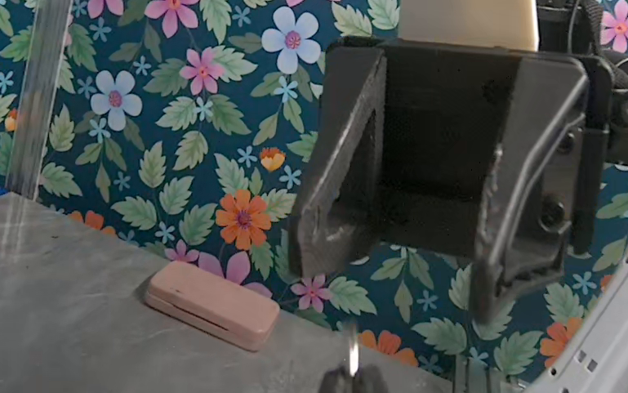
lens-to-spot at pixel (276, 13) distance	0.76 meters
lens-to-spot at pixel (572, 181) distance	0.19 meters
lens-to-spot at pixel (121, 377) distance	0.63 meters
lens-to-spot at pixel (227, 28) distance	0.79 meters
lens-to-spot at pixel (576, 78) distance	0.17 meters
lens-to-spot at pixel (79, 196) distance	0.93 meters
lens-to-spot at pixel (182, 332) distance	0.71 meters
